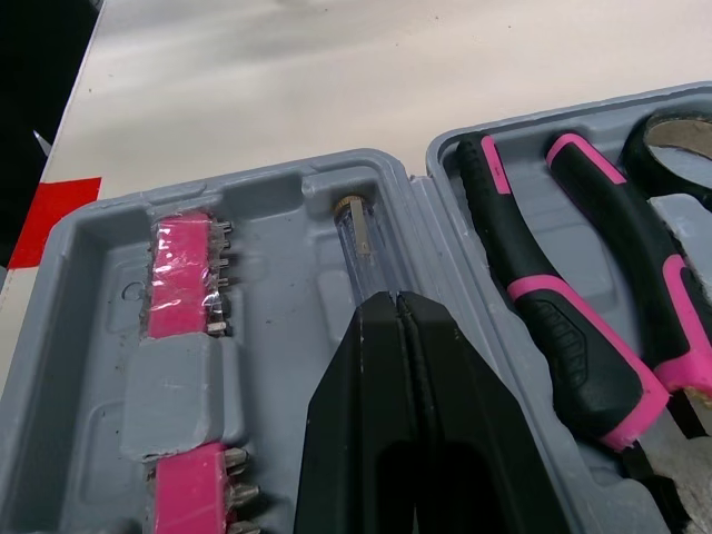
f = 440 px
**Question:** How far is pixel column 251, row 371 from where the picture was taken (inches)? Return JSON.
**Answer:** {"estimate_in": 4.7}

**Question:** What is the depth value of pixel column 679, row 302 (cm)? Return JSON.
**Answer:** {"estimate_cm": 10.8}

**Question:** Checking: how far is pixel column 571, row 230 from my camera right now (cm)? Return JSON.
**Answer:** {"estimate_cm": 13.8}

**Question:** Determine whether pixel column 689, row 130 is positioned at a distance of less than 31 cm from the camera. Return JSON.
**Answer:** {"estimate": true}

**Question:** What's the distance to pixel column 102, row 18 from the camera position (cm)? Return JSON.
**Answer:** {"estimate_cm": 28.8}

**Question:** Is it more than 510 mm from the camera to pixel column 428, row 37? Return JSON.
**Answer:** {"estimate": false}

